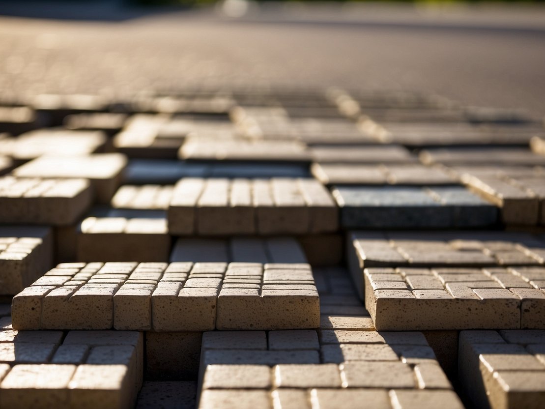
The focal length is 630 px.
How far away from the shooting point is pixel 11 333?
2663 mm

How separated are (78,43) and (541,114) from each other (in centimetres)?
1278

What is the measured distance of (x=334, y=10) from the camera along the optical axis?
165 feet

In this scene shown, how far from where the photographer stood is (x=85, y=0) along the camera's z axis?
31.5 metres

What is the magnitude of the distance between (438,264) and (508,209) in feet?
2.73

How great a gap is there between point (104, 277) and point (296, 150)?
261 centimetres

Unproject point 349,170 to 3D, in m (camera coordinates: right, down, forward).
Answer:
(0.56, -0.25, 4.56)

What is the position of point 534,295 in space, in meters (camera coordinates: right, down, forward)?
(1.15, 0.40, 2.78)

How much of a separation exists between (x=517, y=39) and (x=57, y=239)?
20923 mm

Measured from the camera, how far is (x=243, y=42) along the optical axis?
20550 millimetres

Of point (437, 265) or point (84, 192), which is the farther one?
point (84, 192)

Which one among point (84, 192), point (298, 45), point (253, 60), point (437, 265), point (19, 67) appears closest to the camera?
point (437, 265)

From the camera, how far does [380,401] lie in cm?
219

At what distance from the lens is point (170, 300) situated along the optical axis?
265 centimetres

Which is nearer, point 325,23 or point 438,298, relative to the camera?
point 438,298

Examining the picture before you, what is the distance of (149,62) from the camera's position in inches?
584

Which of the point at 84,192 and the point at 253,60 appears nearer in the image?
the point at 84,192

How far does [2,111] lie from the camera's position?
21.8 feet

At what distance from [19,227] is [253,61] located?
12822 millimetres

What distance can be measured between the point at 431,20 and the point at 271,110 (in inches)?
1083

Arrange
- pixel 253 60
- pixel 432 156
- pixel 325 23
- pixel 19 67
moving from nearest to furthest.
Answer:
pixel 432 156, pixel 19 67, pixel 253 60, pixel 325 23

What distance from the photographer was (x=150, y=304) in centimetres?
265

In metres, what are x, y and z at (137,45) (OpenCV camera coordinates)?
(-3.83, -4.51, 17.79)
